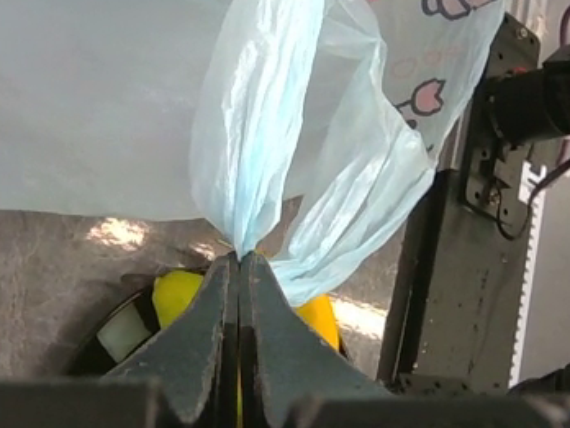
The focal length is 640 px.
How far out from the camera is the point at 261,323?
4.02 inches

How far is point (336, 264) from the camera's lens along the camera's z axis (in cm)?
17.6

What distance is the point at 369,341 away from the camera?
492mm

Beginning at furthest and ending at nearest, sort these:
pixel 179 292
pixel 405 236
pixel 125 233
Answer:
pixel 405 236 > pixel 125 233 > pixel 179 292

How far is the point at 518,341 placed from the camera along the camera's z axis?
23.21 inches

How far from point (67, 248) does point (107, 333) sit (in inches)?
2.18

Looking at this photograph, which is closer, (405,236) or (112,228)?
(112,228)

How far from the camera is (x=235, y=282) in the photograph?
12.5 centimetres

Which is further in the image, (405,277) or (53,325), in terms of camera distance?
(405,277)

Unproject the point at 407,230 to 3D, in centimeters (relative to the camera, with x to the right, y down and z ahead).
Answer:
(10.0, 1.3, 53.8)

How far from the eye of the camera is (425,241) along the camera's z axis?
548 mm

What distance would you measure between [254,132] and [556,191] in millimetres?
577

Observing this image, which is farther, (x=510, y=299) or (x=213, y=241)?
(x=510, y=299)

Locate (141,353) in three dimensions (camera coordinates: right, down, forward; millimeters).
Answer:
(-20, 19, 88)

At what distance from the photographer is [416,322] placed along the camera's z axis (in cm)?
52.8

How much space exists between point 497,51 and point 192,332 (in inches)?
22.27

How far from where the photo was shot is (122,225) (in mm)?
385

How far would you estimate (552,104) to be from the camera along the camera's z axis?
536 millimetres

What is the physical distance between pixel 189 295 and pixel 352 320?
16.9cm

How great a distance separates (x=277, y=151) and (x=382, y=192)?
52 mm

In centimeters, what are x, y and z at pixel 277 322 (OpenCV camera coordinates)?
(-0.1, 1.7, 10.3)

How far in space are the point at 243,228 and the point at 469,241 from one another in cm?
45.6

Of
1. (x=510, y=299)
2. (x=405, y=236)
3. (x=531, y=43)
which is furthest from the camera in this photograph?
(x=531, y=43)
